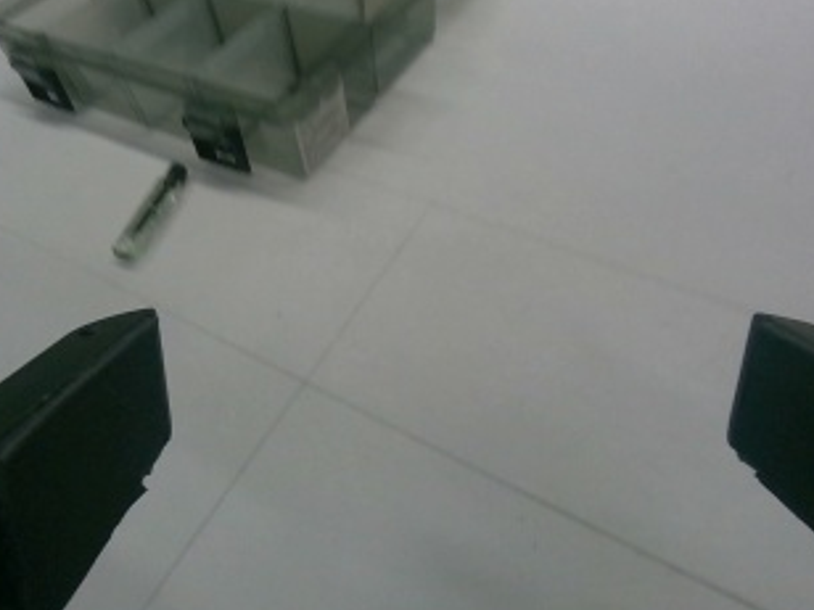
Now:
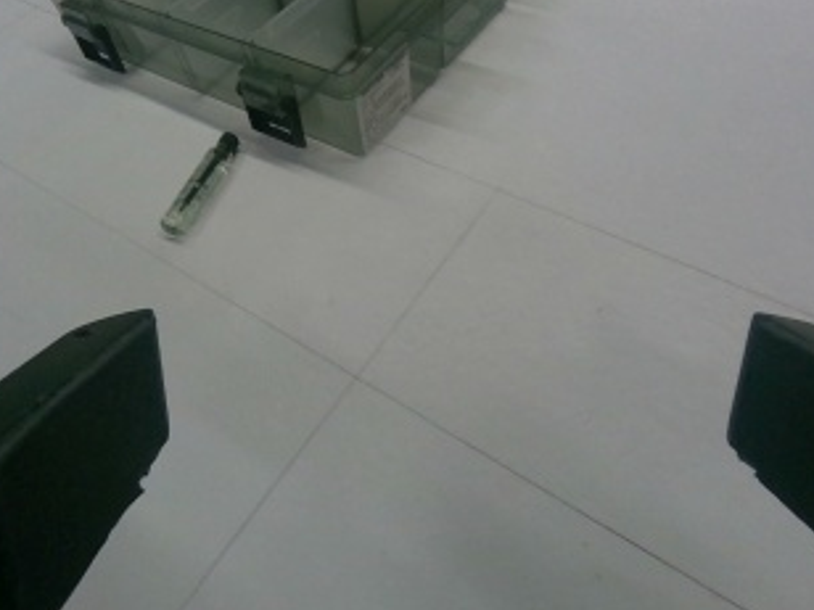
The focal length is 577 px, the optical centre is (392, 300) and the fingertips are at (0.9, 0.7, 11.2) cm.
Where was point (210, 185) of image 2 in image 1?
[160, 212]
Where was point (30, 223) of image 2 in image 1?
out of view
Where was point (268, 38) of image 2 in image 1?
[211, 73]
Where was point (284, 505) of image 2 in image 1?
[240, 508]
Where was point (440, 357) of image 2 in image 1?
[385, 360]
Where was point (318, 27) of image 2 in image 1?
[258, 62]
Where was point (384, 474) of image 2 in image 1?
[338, 472]
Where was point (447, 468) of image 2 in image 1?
[401, 463]
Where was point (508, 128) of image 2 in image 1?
[440, 148]
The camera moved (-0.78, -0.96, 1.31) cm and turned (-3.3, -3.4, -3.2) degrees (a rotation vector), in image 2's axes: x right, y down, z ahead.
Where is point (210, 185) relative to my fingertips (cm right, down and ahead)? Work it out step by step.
Match in image 1: (160, 212)
Lens distortion: small
With the camera's turn undone = (160, 212) rotated by (3.3, 3.4, 3.2) degrees = (203, 168)
Disparity in y = 168 − 185 = -17 px
Pixels from centre = 168 − 300 = -132 px
Depth = (focal length × move down − pixels from centre × move ahead) ÷ disparity = (577 × (-0.96) − (-132) × 1.31) ÷ (-17) = (-553.92 − (-172.92)) ÷ (-17) = -381 ÷ (-17) = 22.4 cm
Right of the camera = (x − centre x) × depth ÷ focal length = (210 − 392) × 22.4 ÷ 577 = -7.1 cm
Down from the camera = (y − centre y) × depth ÷ focal length = (185 − 300) × 22.4 ÷ 577 = -4.5 cm
From the fingertips = (right, down, depth) − fingertips = (-7.1, -4.5, 22.4) − (0.9, 0.7, 11.2) = (-8.0, -5.2, 11.2) cm
Between the fingers? no
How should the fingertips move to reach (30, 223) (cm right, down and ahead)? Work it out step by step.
Match in image 1: out of view, so can't triangulate
Depth ≈ 23.8 cm
Right of the camera ≈ -15.1 cm
Down from the camera ≈ -3.2 cm
From the fingertips = (right, down, depth) − fingertips = (-15.1, -3.2, 23.8) − (0.9, 0.7, 11.2) = (-16.0, -3.9, 12.6) cm
Between the fingers? no
